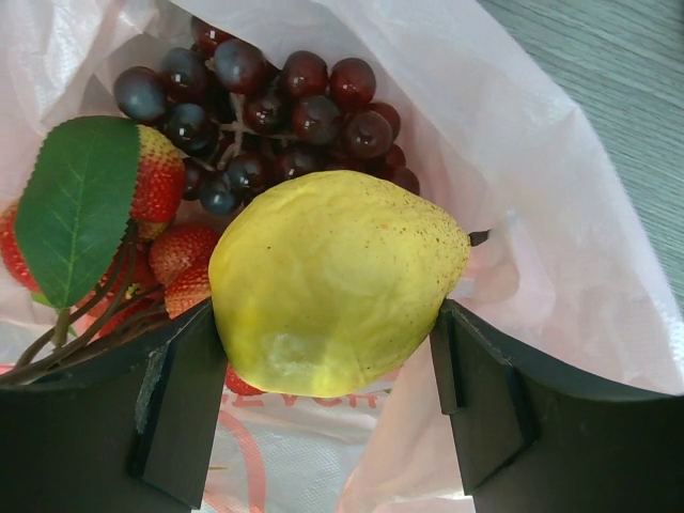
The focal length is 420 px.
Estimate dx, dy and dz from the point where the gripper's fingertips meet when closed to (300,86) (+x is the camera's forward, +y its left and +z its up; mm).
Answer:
(17, 14, 86)

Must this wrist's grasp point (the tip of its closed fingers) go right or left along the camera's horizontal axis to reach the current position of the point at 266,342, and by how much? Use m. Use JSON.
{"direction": "left", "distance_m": 0.018}

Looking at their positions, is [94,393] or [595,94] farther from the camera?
[595,94]

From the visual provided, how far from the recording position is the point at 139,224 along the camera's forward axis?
0.648 ft

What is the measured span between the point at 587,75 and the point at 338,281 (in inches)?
7.28

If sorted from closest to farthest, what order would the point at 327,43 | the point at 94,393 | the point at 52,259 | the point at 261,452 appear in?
1. the point at 94,393
2. the point at 52,259
3. the point at 327,43
4. the point at 261,452

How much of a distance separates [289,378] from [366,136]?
3.81 inches

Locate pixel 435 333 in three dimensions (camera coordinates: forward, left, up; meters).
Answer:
(0.132, -0.029, -0.025)

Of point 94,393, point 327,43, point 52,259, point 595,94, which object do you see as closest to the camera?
point 94,393

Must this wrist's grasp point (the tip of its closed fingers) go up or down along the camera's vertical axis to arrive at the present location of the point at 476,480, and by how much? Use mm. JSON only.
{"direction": "down", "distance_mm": 45}

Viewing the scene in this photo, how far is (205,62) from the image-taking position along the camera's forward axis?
17.7cm

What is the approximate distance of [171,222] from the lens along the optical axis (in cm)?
21.3

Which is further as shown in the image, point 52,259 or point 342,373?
point 52,259

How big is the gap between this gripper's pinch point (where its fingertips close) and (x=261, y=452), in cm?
22.6

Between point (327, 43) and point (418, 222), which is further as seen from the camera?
point (327, 43)

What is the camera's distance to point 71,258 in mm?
150

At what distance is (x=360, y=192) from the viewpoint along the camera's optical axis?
0.122 m

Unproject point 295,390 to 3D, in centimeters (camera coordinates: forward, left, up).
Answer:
(11.5, 1.3, -3.7)

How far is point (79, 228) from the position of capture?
0.152 meters

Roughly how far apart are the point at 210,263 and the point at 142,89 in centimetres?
8.7

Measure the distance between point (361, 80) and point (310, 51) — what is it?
25 millimetres

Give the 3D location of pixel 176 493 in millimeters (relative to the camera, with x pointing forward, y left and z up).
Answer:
(102, 41, -58)

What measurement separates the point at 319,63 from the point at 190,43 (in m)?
0.058

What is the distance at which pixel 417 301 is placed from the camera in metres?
0.118

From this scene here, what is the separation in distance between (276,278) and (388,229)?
3.4cm

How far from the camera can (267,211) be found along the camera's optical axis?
0.121 m

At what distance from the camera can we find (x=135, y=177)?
0.159 m
